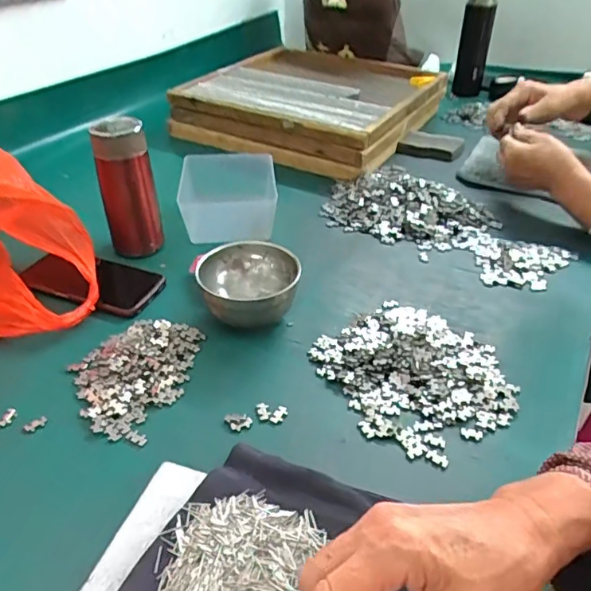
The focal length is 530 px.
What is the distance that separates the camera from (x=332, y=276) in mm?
629

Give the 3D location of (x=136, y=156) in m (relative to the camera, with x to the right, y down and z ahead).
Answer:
(-0.183, -0.160, 0.606)

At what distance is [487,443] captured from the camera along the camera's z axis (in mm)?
453

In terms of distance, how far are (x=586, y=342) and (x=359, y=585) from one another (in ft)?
1.361

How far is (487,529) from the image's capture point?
26.3 centimetres

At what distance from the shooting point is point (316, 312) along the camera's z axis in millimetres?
581

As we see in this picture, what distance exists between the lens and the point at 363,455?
1.444 ft

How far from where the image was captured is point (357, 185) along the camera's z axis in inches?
30.70

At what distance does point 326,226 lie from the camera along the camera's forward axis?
734 mm

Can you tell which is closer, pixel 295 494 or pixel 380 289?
pixel 295 494

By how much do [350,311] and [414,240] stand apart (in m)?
0.174

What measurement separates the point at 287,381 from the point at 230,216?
10.16 inches

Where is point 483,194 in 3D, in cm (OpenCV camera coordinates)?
(28.2, -15.1, 78.7)

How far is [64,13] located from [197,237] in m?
0.541

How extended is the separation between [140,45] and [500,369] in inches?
38.35

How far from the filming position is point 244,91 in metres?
0.911

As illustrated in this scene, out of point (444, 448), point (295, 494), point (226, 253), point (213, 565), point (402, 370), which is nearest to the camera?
point (213, 565)

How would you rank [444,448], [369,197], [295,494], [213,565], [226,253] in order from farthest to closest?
[369,197] → [226,253] → [444,448] → [295,494] → [213,565]

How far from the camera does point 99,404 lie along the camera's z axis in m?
0.473

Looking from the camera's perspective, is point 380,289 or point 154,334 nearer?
point 154,334

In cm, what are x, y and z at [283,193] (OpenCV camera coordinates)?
(-1.8, -15.6, 80.2)

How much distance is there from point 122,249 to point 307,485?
0.403m

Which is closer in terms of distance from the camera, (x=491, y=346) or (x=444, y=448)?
(x=444, y=448)
